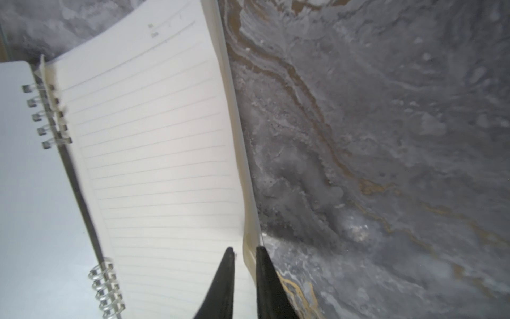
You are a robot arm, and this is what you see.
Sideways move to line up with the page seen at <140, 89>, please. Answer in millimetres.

left: 66 mm

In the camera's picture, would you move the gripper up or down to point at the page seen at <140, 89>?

up

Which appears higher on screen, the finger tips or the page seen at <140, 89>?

the page seen at <140, 89>

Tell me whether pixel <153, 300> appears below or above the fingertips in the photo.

below

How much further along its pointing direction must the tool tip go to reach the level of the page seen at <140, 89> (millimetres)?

52 mm

